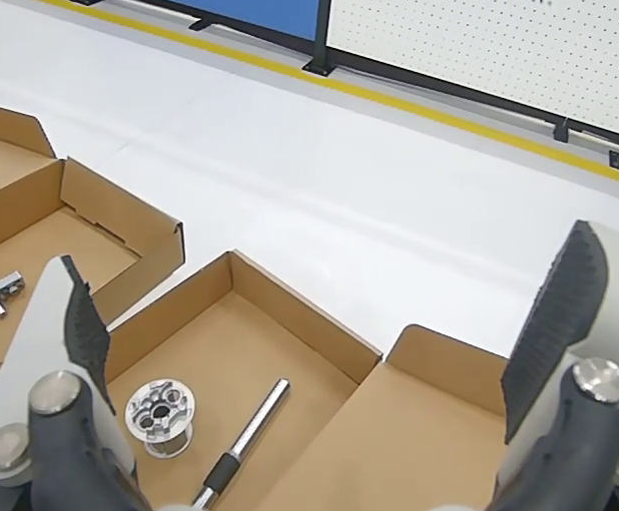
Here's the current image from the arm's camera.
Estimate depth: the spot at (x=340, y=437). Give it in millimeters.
Approximately 414 millimeters.

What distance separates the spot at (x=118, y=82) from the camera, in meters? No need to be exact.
1.63 meters or so.

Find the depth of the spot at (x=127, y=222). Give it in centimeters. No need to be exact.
The camera is 59 centimeters from the spot at (x=127, y=222).

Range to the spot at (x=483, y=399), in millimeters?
Its depth is about 422 millimeters.

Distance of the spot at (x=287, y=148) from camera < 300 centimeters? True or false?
true

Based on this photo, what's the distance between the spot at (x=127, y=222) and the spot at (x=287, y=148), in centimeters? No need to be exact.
Best guess: 93 centimeters.

